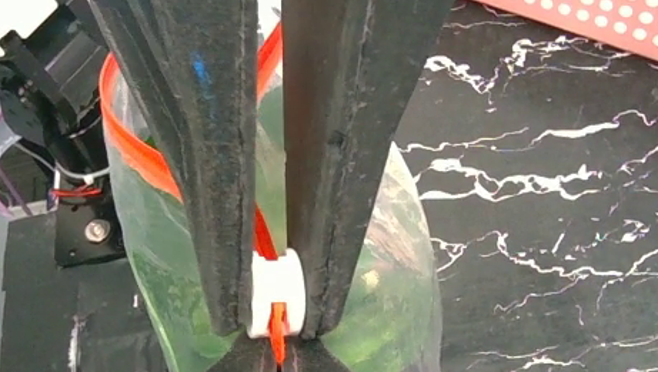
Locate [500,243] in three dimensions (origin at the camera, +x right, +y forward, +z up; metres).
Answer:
(0.115, 0.424, -0.039)

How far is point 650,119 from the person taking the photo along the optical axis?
47.2 cm

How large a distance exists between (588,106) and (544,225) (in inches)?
4.56

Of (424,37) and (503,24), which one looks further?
(503,24)

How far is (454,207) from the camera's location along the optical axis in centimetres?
44.4

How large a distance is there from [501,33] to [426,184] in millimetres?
169

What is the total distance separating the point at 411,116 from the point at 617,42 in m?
0.171

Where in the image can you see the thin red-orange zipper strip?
[136,154]

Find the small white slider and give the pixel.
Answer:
[277,282]

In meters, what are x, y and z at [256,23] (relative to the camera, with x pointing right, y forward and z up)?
(-0.010, 0.086, 0.022)

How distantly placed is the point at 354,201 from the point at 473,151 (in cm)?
38.6

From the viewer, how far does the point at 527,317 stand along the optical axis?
0.391 meters

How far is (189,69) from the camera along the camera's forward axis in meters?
0.084

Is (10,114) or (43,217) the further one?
(43,217)

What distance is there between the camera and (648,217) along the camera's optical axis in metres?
0.424

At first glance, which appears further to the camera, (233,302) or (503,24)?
(503,24)

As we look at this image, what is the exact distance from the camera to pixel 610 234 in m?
0.420

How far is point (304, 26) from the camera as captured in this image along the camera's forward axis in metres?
0.107

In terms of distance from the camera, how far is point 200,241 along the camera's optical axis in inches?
3.95
